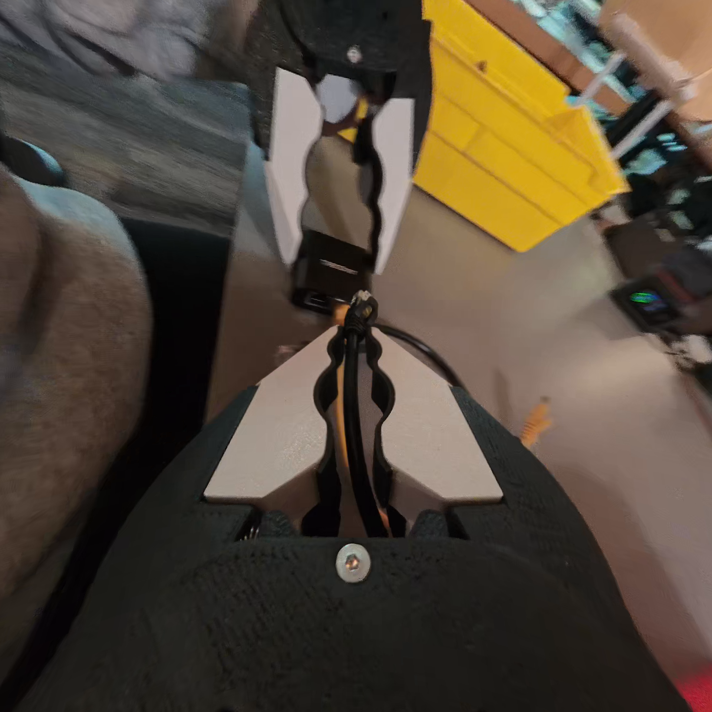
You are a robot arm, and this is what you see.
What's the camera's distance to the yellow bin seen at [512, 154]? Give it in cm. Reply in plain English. The depth is 27 cm.
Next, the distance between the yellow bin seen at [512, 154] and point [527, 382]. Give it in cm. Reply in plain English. My estimate is 21 cm.
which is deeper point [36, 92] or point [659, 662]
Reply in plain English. Point [36, 92] is more distant.
